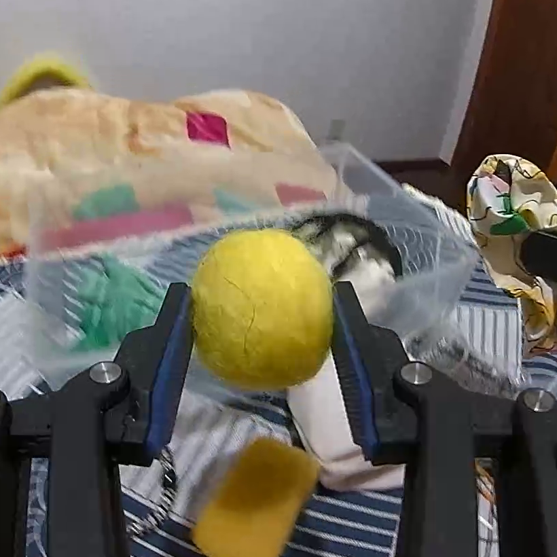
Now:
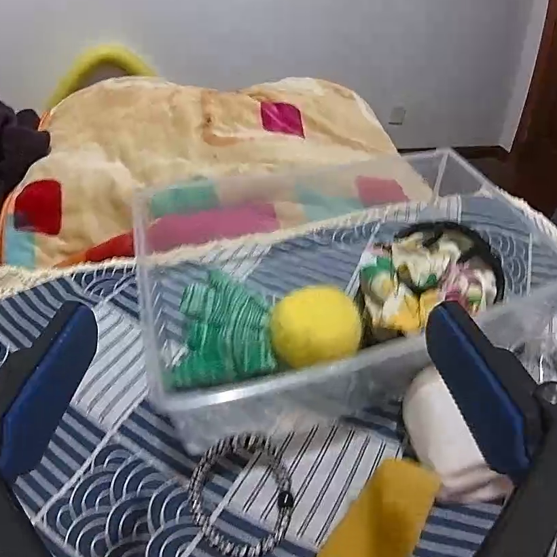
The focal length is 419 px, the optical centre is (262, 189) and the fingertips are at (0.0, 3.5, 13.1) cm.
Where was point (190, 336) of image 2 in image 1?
[83, 319]
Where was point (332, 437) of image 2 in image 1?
[217, 421]
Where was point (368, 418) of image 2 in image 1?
[255, 404]
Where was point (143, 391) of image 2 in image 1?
[41, 373]
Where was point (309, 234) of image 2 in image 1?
[212, 230]
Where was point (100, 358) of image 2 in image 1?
[4, 342]
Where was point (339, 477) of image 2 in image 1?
[222, 458]
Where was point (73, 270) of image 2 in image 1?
out of view
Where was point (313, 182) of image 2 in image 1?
[233, 187]
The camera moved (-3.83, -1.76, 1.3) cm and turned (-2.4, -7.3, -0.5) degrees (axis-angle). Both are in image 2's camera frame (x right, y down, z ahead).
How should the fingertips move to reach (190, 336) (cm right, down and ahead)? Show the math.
Match in image 1: (83, 319)
Lens distortion: too large to triangulate
Depth ≈ 23.5 cm
Right of the camera ≈ -4.3 cm
Down from the camera ≈ 8.7 cm
From the fingertips = (right, down, depth) - fingertips = (-4.3, 8.7, 23.5) - (0.0, 3.5, 13.1) = (-4.3, 5.2, 10.4) cm
Between the fingers? no
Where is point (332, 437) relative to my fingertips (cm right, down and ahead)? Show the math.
Match in image 1: (217, 421)
Lens distortion: too large to triangulate
Depth ≈ 20.2 cm
Right of the camera ≈ 3.9 cm
Down from the camera ≈ 13.9 cm
From the fingertips = (right, down, depth) - fingertips = (3.9, 13.9, 20.2) - (0.0, 3.5, 13.1) = (3.9, 10.4, 7.1) cm
Between the fingers? no
